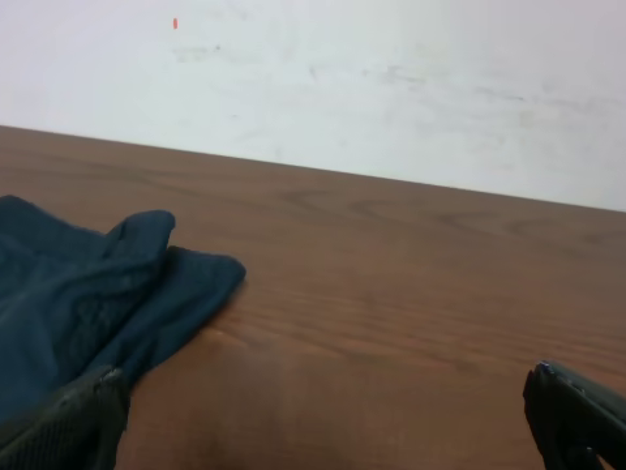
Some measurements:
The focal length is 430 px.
Q1. what depth is point x=29, y=81 at
Report lengths in centimetres. Number only.
A1. 57

Q2. Camera distance of point x=427, y=427? Report lengths in centimetres. Number only.
A2. 28

Q3. In this picture, how far from the camera is point x=158, y=158? Report lengths in centimetres. Number only.
A3. 57

